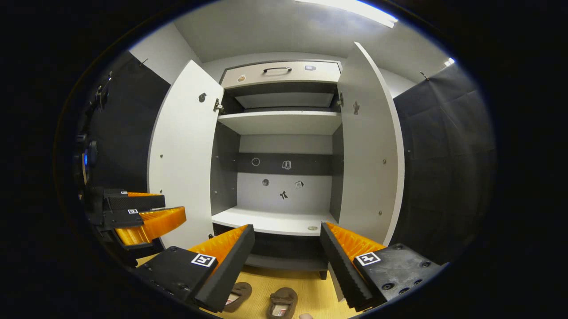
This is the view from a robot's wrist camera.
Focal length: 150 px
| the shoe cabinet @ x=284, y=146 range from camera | 28.6 in |
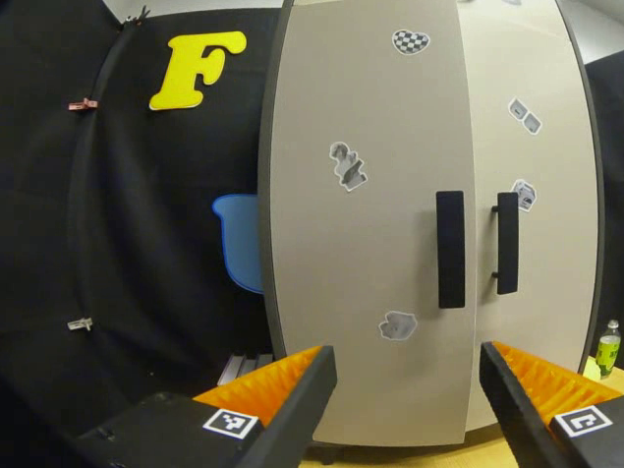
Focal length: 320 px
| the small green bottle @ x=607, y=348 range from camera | 20.1 in |
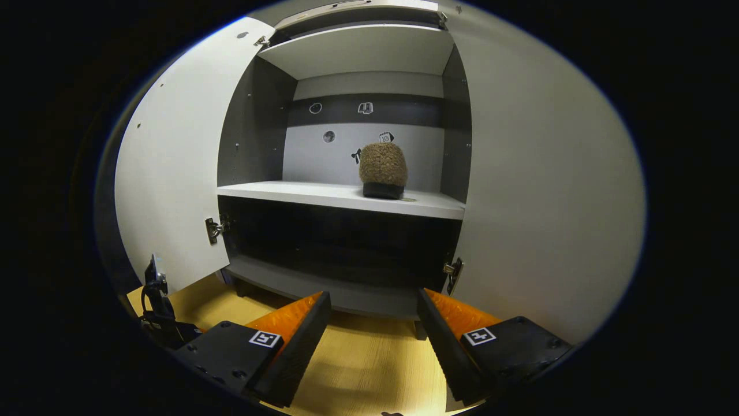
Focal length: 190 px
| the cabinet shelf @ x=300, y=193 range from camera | 10.7 in |
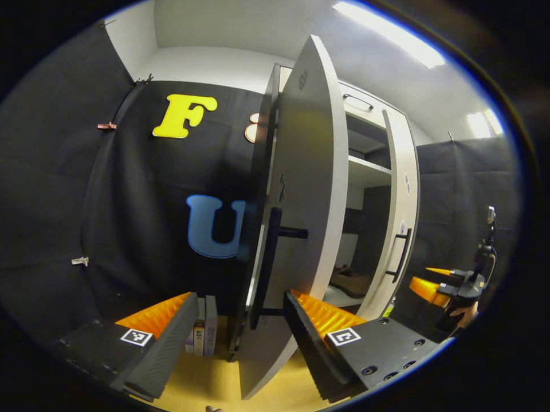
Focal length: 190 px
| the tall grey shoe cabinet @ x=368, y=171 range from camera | 21.3 in |
